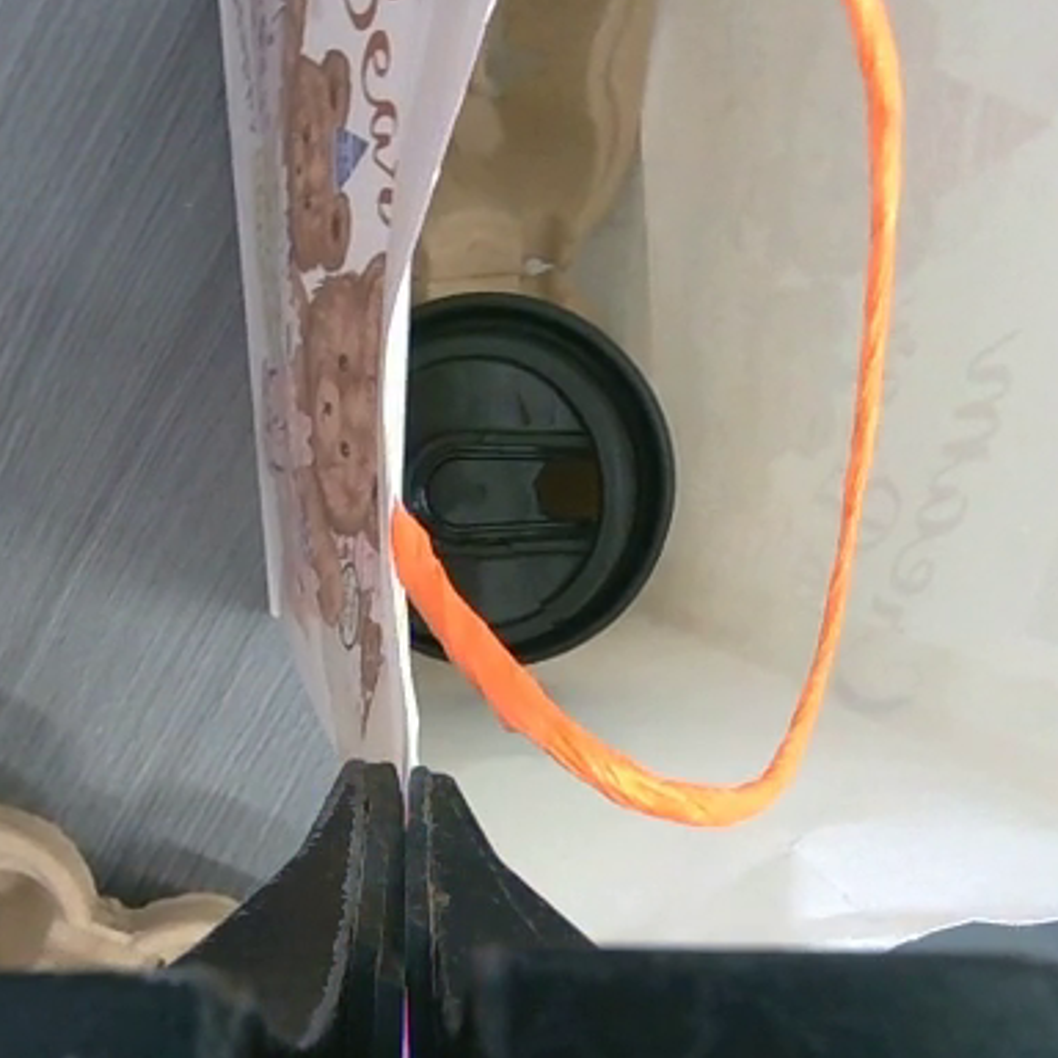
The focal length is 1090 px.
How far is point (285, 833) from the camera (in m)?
0.406
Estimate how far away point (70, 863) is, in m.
0.333
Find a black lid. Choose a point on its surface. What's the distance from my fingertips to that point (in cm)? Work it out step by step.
Where the fingertips would meet: pixel (399, 783), depth ≈ 14.9 cm
Black lid: pixel (535, 453), depth ≈ 24.4 cm
Ahead = object depth - fingertip depth = 24.4 - 14.9 = 9.5 cm
Right of the fingertips ≈ 2.9 cm
Down from the fingertips ≈ -6.3 cm
Straight-line distance = √(ahead² + right² + down²) = √(9.5² + 2.9² + (-6.3)²) = 11.8 cm
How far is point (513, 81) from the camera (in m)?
0.321
